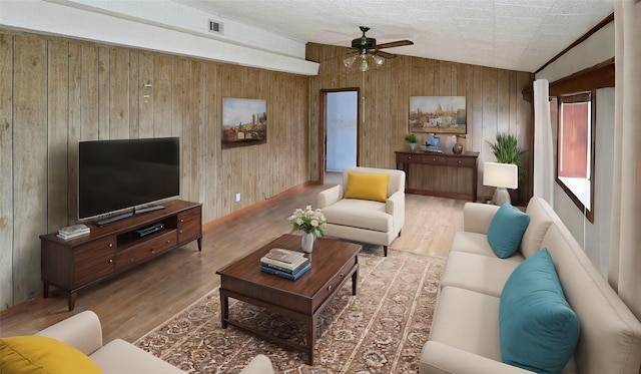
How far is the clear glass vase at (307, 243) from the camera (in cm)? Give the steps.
Endpoints: (309, 233), (306, 253)
Physical size ~ 16.5 cm
Apparent size = sqrt((309 - 306)**2 + (253 - 233)**2) = 20 px
Focal length ~ 390 px
Depth = focal length * physical size / apparent size = 390 * 16.5 / 20 = 321.8 cm
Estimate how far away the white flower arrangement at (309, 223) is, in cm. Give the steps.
Endpoints: (288, 220), (326, 220)
Physical size ~ 30.3 cm
Apparent size = 326 - 288 = 38 px
Depth = focal length * physical size / apparent size = 390 * 30.3 / 38 = 311.0 cm
